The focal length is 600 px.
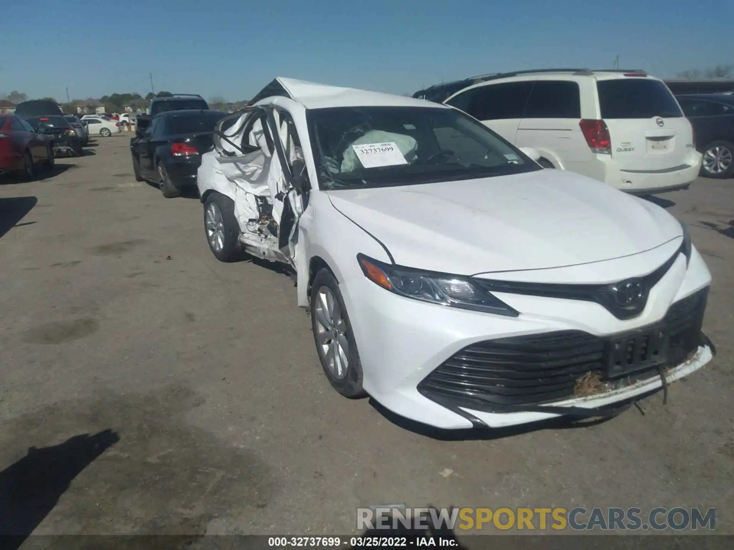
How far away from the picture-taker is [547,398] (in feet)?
8.82

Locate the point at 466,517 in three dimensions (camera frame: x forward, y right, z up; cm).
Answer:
(260, 43, -106)

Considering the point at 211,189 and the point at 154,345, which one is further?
the point at 211,189

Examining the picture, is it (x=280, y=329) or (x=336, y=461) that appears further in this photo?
(x=280, y=329)

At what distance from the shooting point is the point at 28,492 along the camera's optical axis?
2824mm

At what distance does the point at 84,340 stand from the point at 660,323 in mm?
3997

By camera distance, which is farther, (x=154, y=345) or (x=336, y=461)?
(x=154, y=345)

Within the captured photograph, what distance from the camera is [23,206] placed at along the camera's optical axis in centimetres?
1102

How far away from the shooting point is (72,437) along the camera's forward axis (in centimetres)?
327

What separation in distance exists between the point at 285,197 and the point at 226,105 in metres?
26.1

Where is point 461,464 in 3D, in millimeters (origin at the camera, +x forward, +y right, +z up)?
(2928, 465, -930)

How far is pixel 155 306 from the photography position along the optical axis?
529 centimetres

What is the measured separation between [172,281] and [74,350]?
5.47 ft

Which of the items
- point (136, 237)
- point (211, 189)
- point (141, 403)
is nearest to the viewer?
point (141, 403)

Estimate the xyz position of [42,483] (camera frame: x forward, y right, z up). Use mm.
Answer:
(2887, -1573, -1012)

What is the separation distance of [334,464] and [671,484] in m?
1.57

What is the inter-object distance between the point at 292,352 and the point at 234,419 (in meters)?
0.89

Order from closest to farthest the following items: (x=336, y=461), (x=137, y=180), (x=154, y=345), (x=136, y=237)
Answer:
(x=336, y=461) < (x=154, y=345) < (x=136, y=237) < (x=137, y=180)

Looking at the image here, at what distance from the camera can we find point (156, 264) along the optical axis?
263 inches

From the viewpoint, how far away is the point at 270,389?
12.2ft

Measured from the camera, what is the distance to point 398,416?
3.28 metres

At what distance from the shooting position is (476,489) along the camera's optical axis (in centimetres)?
275

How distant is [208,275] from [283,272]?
78 cm
